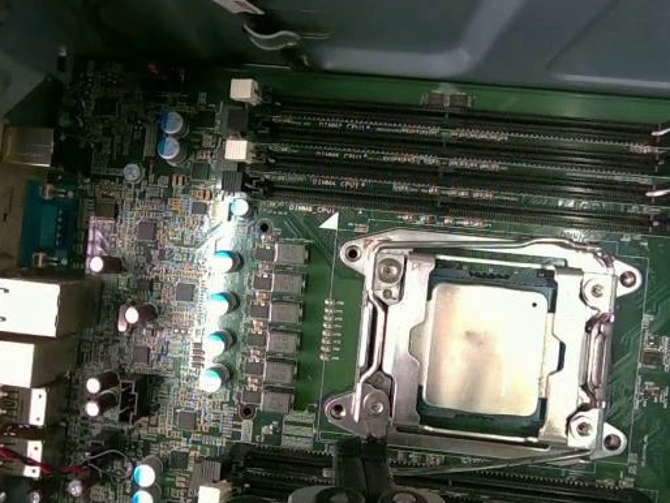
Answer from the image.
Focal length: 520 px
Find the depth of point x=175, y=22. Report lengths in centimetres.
Around 15.5 cm
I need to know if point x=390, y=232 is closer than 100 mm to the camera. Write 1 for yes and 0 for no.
0
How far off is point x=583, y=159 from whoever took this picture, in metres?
Around 0.179 m
